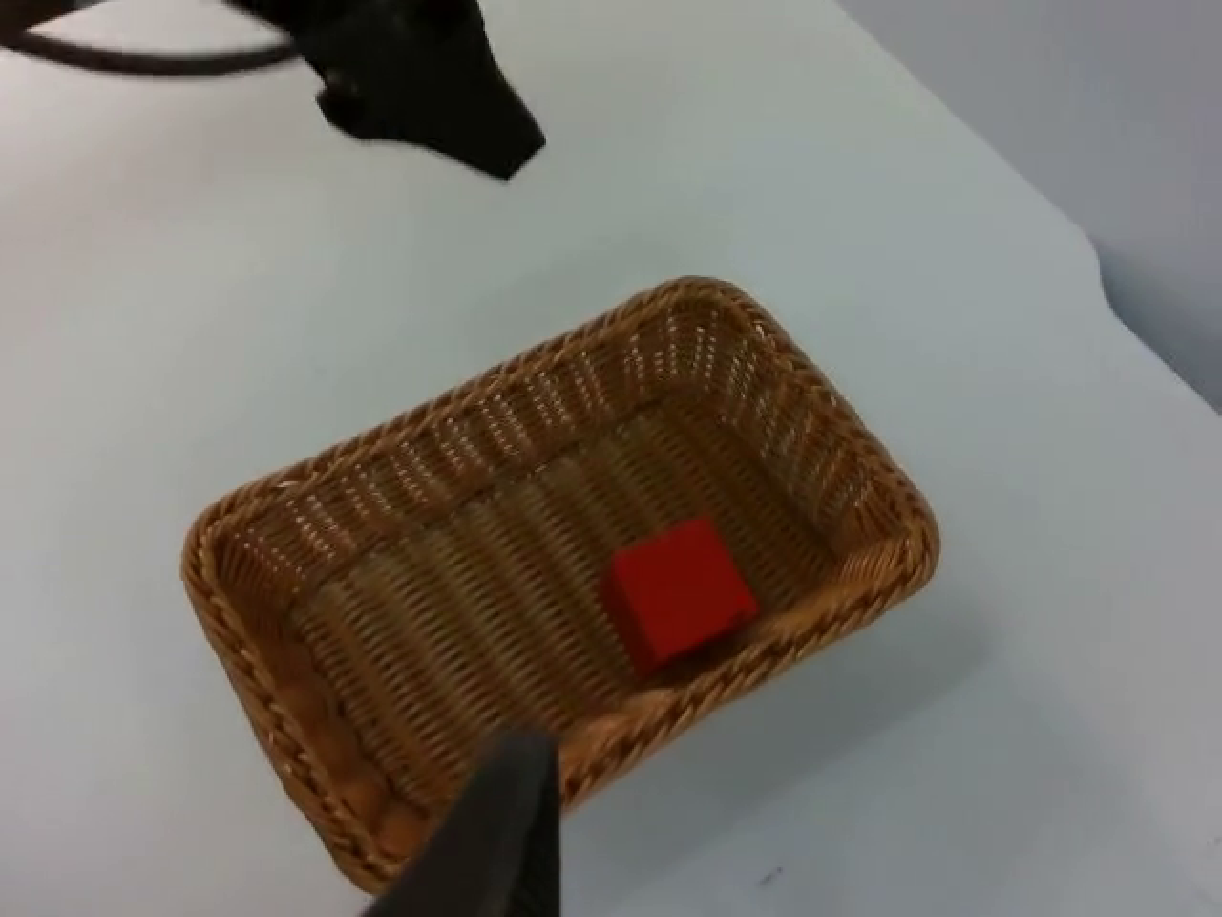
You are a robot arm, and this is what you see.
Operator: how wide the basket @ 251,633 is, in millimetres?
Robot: Measured across, the basket @ 251,633 comes to 191 millimetres.
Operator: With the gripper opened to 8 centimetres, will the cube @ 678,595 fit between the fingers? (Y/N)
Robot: Y
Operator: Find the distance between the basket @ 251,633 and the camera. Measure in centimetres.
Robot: Along the camera's viewing axis, the basket @ 251,633 is 48.2 centimetres out.
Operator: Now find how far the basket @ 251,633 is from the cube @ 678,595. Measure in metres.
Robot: Measured in 3D, the distance from the cube @ 678,595 to the basket @ 251,633 is 0.179 metres.
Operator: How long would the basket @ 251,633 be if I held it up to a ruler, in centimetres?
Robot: The estimated length of the basket @ 251,633 is 29.9 centimetres.
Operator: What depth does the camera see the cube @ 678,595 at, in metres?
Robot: The estimated depth of the cube @ 678,595 from the camera is 0.499 metres.
